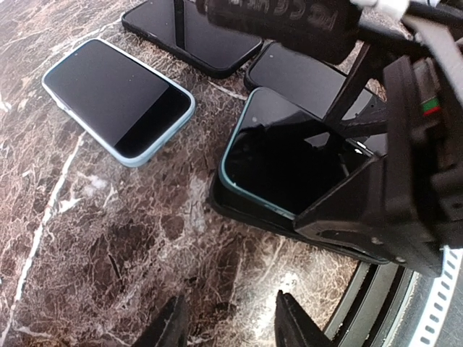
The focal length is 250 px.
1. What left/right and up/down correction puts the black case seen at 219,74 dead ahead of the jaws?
The move is 0.008 meters left and 0.084 meters up.
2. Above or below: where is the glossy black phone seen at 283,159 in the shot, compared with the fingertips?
In the shot, the glossy black phone seen at 283,159 is above the fingertips.
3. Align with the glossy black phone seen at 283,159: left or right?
Right, as far as I can tell.
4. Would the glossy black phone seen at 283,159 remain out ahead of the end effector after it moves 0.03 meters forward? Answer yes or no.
yes
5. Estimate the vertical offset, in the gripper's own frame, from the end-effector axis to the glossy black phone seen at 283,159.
Just 0.038 meters up.
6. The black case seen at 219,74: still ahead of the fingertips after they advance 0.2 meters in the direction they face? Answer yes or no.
no
